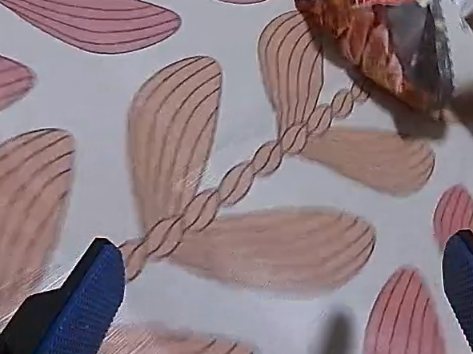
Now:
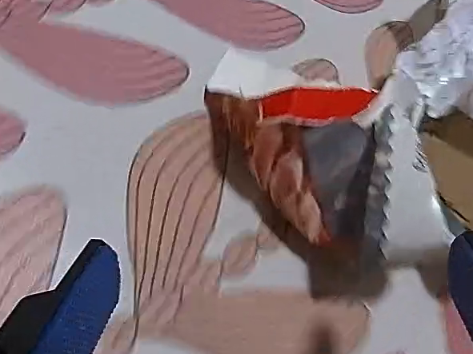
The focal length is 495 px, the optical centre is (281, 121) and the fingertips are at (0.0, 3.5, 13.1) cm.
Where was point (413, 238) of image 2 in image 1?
out of view
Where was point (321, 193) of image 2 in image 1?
[401, 54]
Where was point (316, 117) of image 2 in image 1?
out of view
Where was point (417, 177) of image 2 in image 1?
[468, 38]
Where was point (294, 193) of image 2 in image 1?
[383, 56]
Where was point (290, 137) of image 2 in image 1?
[380, 14]
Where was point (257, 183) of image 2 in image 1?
[349, 59]
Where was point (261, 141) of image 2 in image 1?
[355, 22]
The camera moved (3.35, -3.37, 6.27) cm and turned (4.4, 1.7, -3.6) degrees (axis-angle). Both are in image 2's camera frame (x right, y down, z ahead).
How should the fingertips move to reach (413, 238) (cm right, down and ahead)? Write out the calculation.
In image 1: out of view, so can't triangulate
Depth: about 14.3 cm
Right of the camera: about 4.0 cm
Down from the camera: about 3.5 cm
From the fingertips = (right, down, depth) - fingertips = (4.0, 3.5, 14.3) - (0.0, 3.5, 13.1) = (4.0, 0.0, 1.2) cm
Between the fingers? maybe
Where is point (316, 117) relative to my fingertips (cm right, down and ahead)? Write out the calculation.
In image 1: out of view, so can't triangulate
Depth: about 15.7 cm
Right of the camera = (x - centre x) * depth / focal length = (316 - 281) * 15.7 / 495 = 1.1 cm
Down from the camera = (y - centre y) * depth / focal length = (117 - 121) * 15.7 / 495 = -0.1 cm
From the fingertips = (right, down, depth) - fingertips = (1.1, -0.1, 15.7) - (0.0, 3.5, 13.1) = (1.1, -3.6, 2.6) cm
Between the fingers? no
